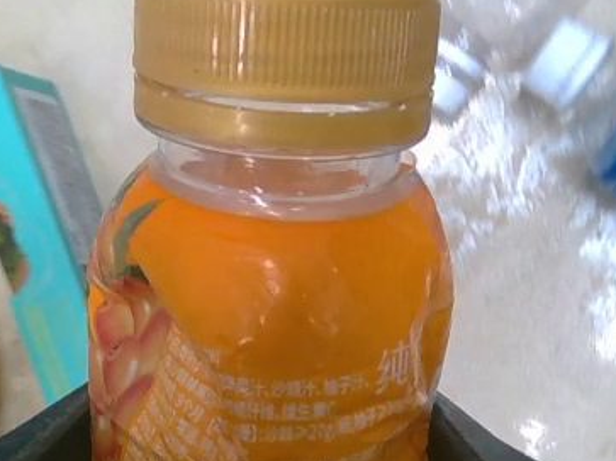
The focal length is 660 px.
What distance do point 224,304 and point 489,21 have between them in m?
0.229

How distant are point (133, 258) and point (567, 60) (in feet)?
0.728

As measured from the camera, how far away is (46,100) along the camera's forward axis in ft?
1.106

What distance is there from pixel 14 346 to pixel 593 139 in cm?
31.6

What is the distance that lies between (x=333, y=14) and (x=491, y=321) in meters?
0.256

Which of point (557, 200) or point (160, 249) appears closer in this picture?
point (160, 249)

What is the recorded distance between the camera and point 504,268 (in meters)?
0.310

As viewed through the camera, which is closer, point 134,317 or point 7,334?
point 134,317

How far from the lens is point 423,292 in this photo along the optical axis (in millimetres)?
94

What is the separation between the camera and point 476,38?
0.277 m

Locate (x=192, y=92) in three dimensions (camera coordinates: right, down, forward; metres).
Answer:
(-0.015, -0.017, 0.085)

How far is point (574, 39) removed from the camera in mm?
261

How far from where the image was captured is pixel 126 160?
34.7 cm

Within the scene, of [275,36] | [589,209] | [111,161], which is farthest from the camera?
[111,161]

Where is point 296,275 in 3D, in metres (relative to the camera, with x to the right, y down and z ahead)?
(-0.002, 0.006, 0.084)

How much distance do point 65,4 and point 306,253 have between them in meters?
0.320

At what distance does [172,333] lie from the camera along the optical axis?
0.282 ft

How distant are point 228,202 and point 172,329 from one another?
18 millimetres

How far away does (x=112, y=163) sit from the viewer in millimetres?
349

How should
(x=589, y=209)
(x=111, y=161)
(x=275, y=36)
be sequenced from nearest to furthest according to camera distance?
(x=275, y=36), (x=589, y=209), (x=111, y=161)

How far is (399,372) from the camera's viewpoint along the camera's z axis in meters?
0.093

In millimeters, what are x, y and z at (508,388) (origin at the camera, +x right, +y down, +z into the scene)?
(95, 76, 310)
